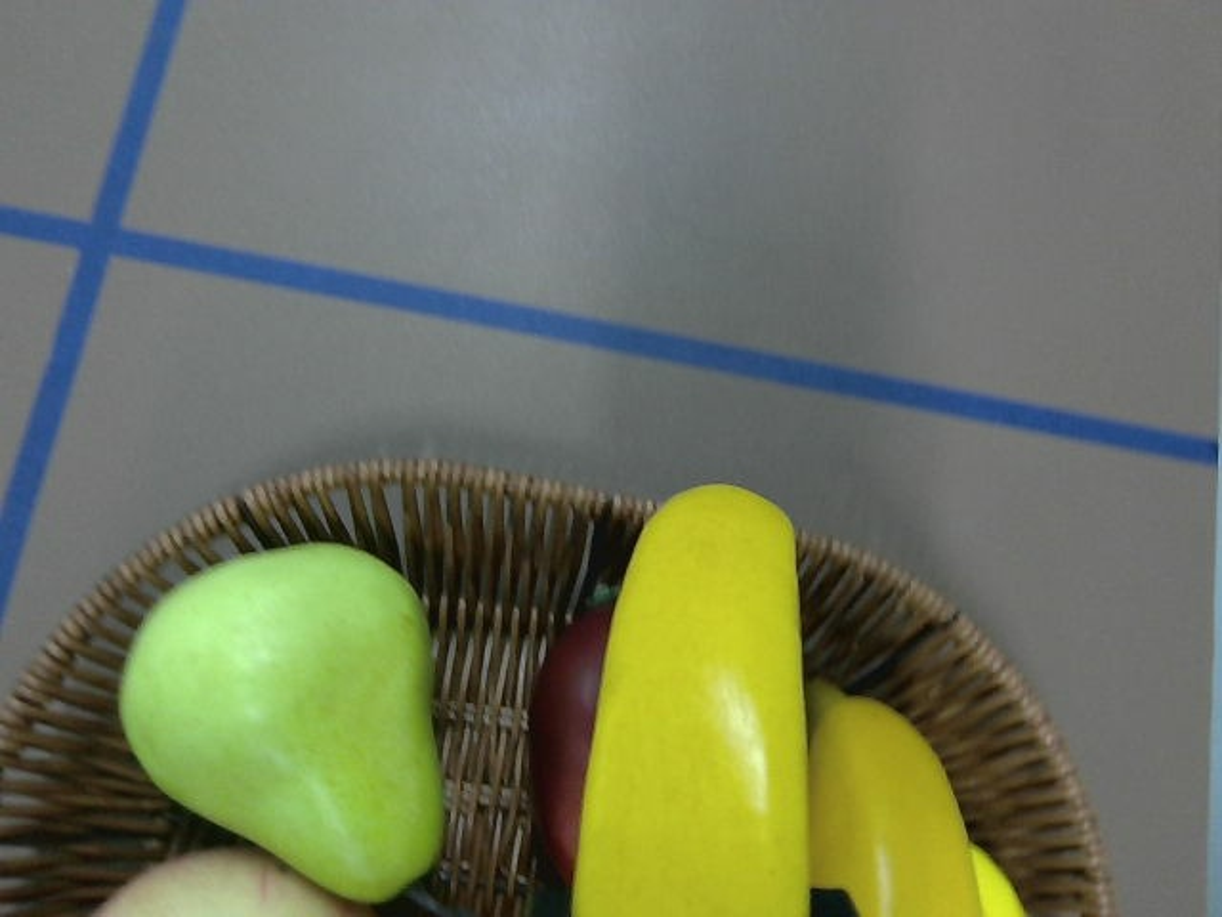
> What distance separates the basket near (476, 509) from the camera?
25.5 centimetres
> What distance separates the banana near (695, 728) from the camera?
15.1 centimetres
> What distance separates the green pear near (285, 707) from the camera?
20.6 centimetres
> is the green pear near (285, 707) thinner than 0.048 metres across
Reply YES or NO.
NO
